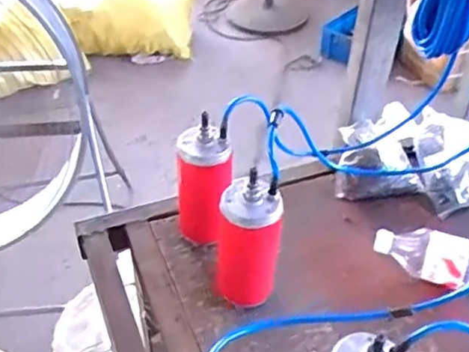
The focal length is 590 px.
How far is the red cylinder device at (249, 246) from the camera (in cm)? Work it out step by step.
Edge pixels: (254, 167), (244, 308)
Actual span ≈ 18.2 cm
Apparent span = √((254 - 244)² + (308 - 167)²) = 141 px
Depth = focal length · actual span / apparent span = 590 · 18.2 / 141 = 76.2 cm
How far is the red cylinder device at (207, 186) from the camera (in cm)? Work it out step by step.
Edge pixels: (203, 111), (208, 245)
Actual span ≈ 19.1 cm
Apparent span = √((208 - 203)² + (245 - 111)²) = 134 px
Depth = focal length · actual span / apparent span = 590 · 19.1 / 134 = 84.1 cm
